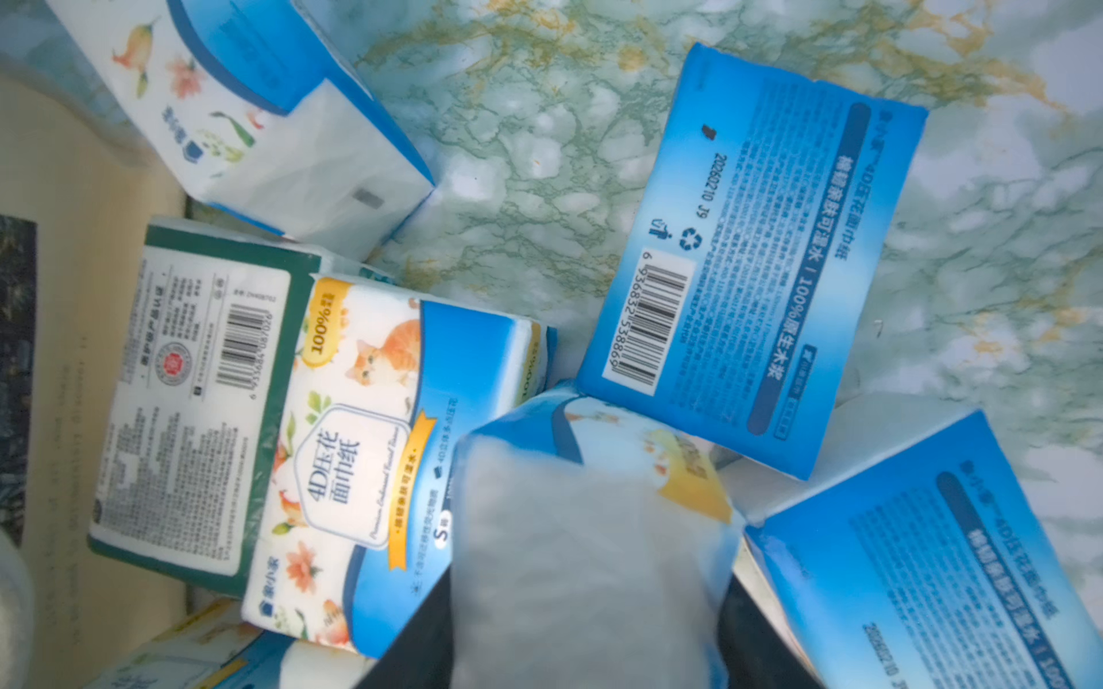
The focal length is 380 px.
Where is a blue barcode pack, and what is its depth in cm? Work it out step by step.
Position in the image: (752, 262)
Opposite edges: (636, 216), (867, 295)
Apparent span = √((867 − 636)² + (295 − 216)²) = 244 px
True span ≈ 8.6 cm
Depth = focal length × true span ÷ apparent span = 380 × 8.6 ÷ 244 = 13.4 cm
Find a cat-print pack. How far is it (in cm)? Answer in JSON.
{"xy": [370, 453], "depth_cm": 13.7}
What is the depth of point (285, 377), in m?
0.144
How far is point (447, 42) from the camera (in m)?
0.221
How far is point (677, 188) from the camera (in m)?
0.144
